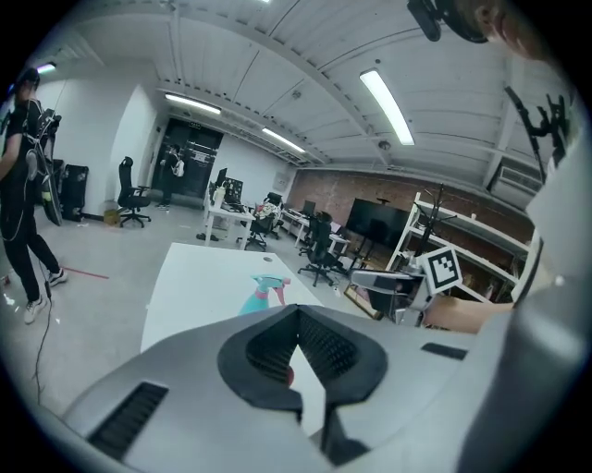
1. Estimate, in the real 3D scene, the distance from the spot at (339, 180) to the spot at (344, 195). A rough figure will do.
My estimate is 22 in.
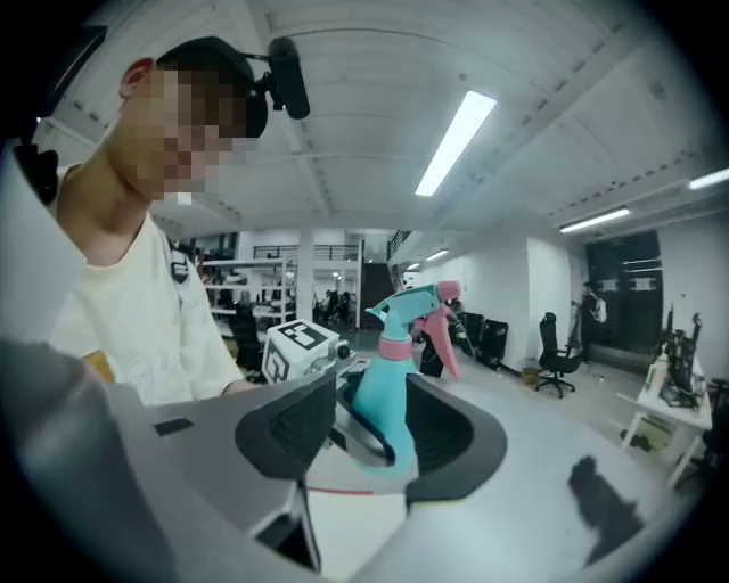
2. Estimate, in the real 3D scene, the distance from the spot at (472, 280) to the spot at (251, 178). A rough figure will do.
My estimate is 199 in.
